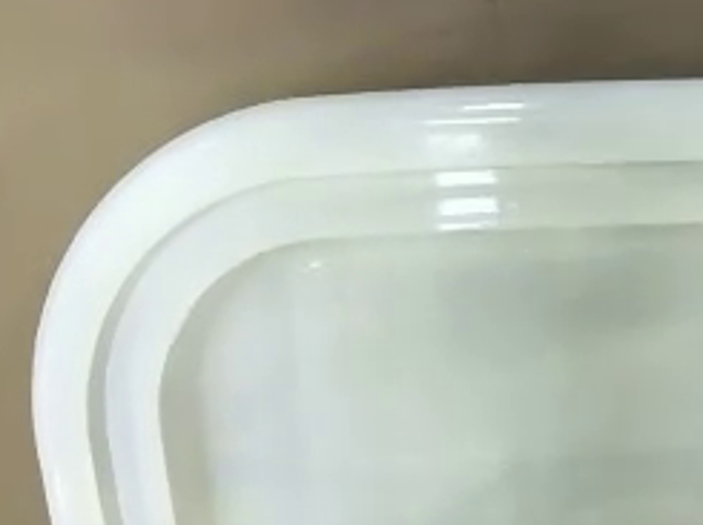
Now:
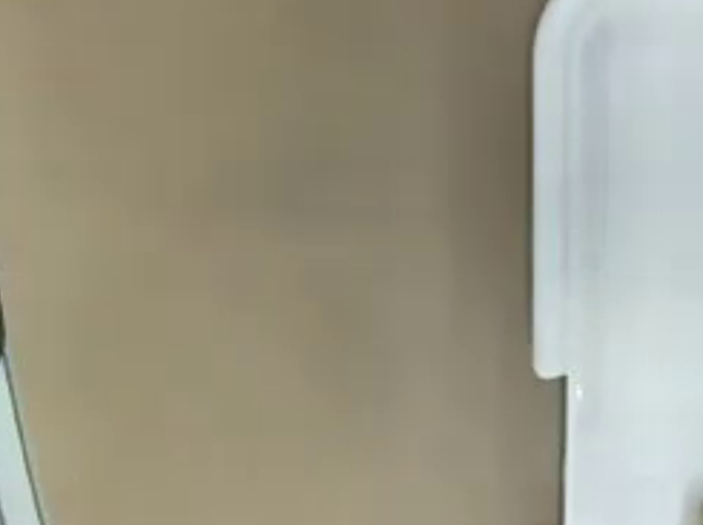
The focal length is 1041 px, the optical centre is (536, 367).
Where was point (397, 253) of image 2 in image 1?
out of view
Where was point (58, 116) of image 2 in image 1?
out of view
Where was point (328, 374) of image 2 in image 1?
out of view
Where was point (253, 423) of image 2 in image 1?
out of view
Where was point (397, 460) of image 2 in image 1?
out of view
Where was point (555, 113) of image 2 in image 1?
out of view
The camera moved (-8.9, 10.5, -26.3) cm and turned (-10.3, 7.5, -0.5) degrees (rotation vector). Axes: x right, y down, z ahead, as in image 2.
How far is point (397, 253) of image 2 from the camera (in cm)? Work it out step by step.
Match in image 1: out of view, so can't triangulate
Estimated depth ≈ 44.2 cm
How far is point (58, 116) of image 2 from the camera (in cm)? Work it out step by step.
Match in image 1: out of view, so can't triangulate
Estimated depth ≈ 39.6 cm
